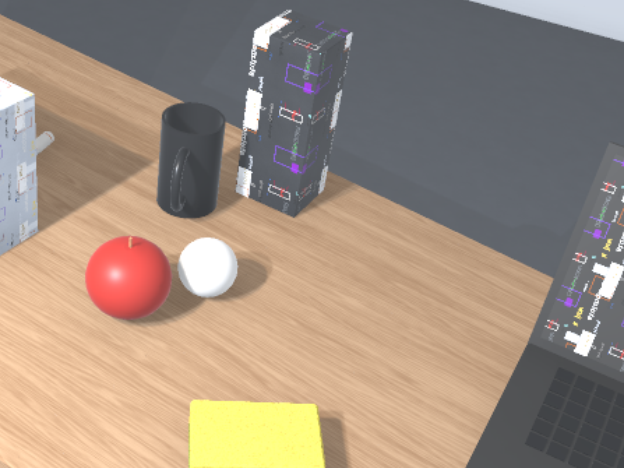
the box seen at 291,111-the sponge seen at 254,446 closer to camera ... The sponge.
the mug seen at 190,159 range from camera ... 100.2 cm.
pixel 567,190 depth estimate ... 282.6 cm.
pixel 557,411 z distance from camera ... 87.8 cm.
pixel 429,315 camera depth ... 97.8 cm.
